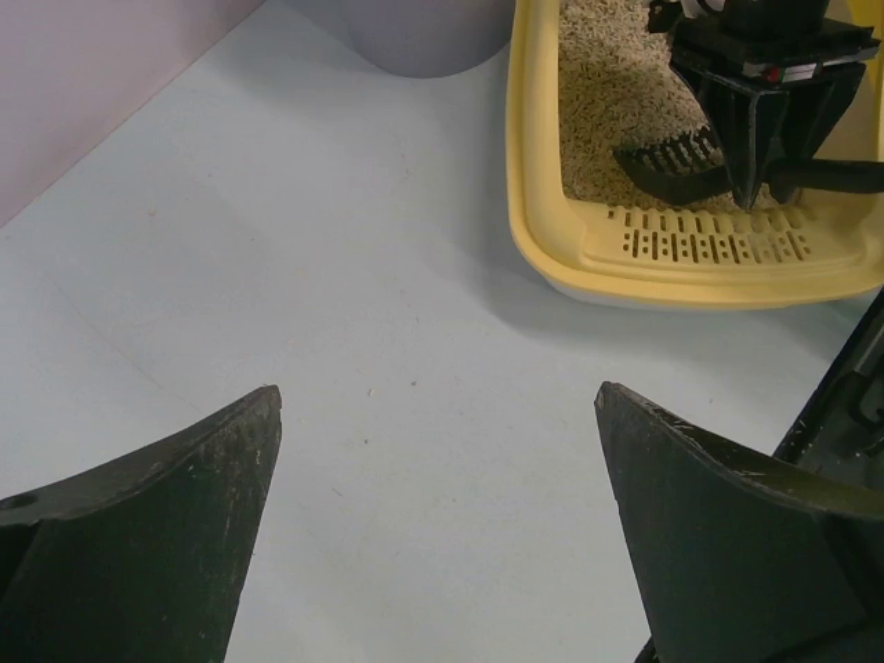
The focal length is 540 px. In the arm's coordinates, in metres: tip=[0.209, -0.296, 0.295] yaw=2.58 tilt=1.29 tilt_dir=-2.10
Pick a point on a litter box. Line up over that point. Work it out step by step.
Litter box: pixel (815, 249)
Where the gripper would land: (486, 505)
Offset right in the picture ≈ 0.221 m
Offset up in the picture ≈ 0.144 m
Picture right, in the arm's axes = (cos(yaw), sin(yaw)) = (cos(2.58), sin(2.58)) = (-0.846, 0.533)
Picture up, in the arm's axes = (-sin(yaw), cos(yaw)) = (-0.533, -0.846)
Move = offset right × picture right + offset up × picture up = 0.221 × (-0.846, 0.533) + 0.144 × (-0.533, -0.846) = (-0.264, -0.004) m
Target = tip + move = (0.209, -0.296) + (-0.264, -0.004) = (-0.055, -0.300) m
Length of the move = √((-0.264)² + (-0.004)²) = 0.264 m
Lined up before the move (within 0.02 m)? 0.264 ≥ 0.02, so no
